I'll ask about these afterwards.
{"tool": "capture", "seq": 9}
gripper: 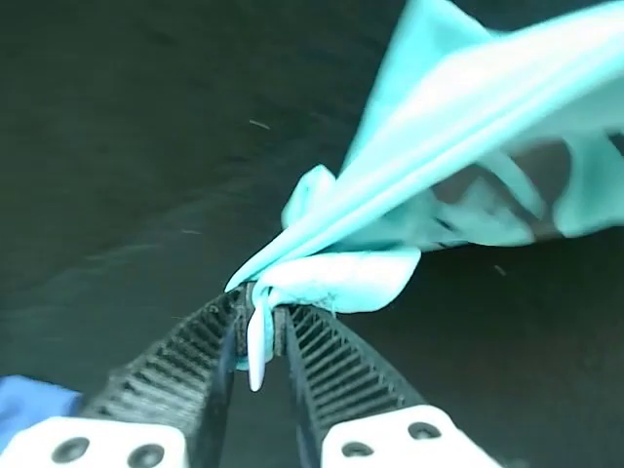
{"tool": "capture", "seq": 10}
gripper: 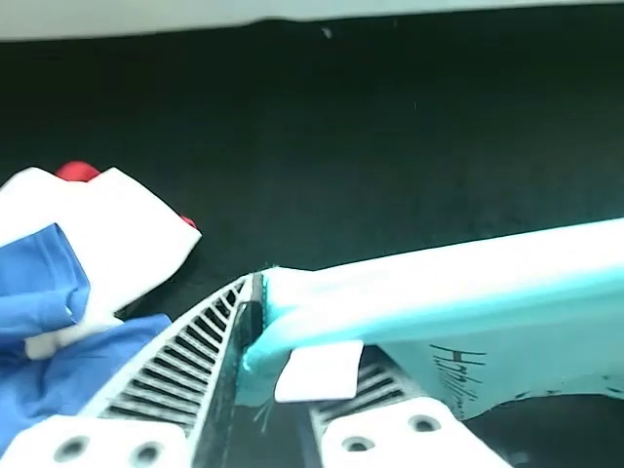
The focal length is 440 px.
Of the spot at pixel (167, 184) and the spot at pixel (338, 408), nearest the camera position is the spot at pixel (338, 408).
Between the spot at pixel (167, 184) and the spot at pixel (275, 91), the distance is 0.164 meters.
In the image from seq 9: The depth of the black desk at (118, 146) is 0.218 meters.
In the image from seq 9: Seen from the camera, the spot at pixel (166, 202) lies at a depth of 0.222 meters.
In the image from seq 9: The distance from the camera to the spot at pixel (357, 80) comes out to 0.200 meters.
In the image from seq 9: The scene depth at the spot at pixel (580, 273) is 0.209 meters.
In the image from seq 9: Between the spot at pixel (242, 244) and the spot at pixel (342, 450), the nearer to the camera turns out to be the spot at pixel (342, 450).
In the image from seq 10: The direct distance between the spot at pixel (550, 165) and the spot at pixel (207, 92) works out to 0.380 meters.
